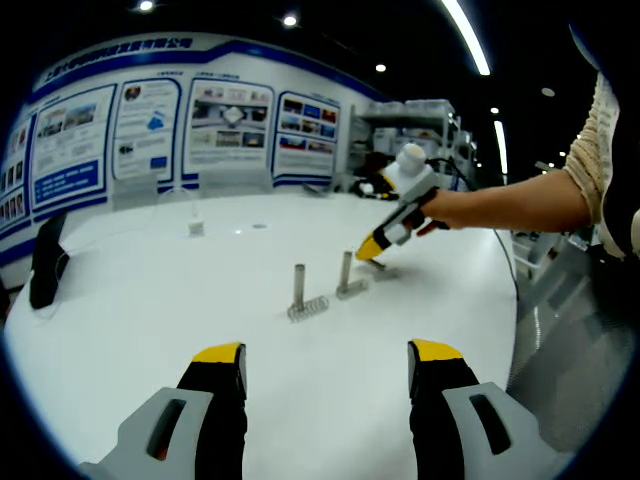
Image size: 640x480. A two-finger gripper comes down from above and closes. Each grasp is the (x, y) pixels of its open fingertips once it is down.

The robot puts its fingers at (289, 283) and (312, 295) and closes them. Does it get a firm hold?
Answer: Yes

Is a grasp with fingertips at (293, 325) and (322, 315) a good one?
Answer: No

